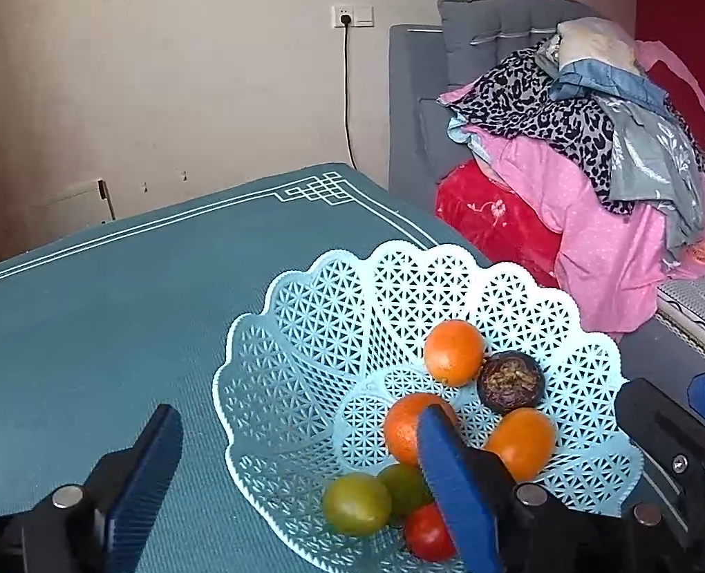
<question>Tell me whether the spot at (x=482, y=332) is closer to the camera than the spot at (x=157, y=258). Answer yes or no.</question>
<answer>yes</answer>
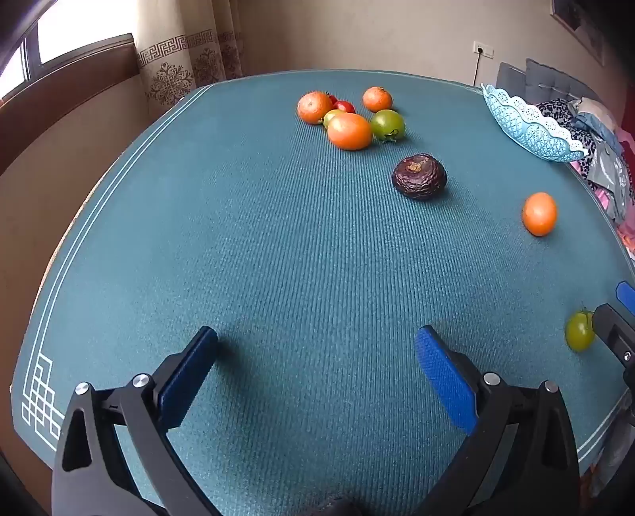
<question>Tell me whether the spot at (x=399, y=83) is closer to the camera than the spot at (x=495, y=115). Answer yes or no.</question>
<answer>no</answer>
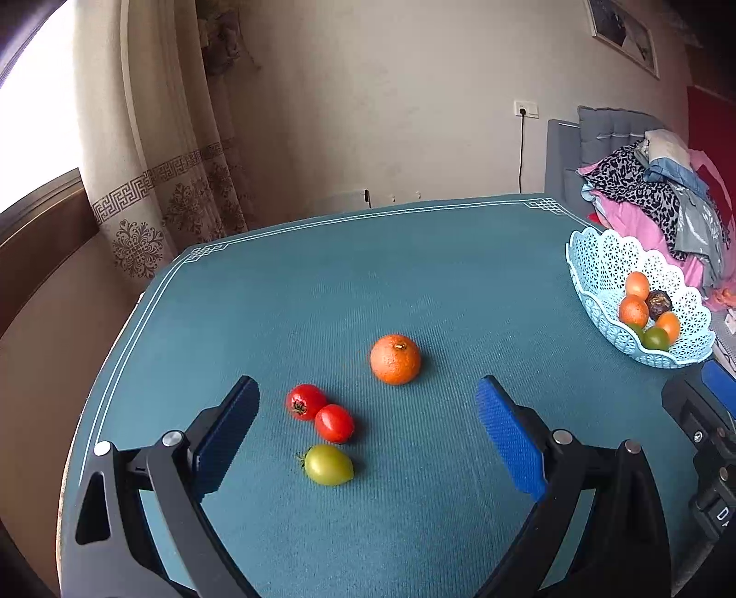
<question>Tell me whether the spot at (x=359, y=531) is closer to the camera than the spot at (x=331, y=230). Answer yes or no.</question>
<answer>yes</answer>
